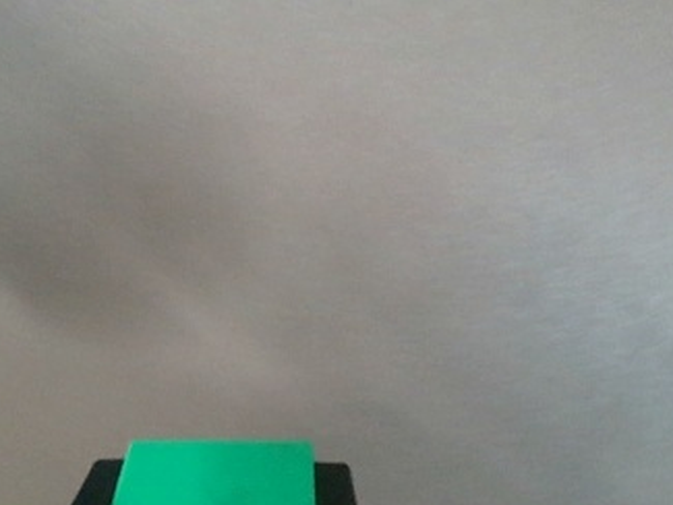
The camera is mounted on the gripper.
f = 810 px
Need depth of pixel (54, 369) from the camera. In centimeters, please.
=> around 23.6cm
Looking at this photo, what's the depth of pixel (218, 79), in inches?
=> around 8.6in
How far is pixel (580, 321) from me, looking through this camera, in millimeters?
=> around 236mm
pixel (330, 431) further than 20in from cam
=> nope
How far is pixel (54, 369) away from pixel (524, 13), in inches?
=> around 6.6in
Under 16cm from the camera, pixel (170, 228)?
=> nope
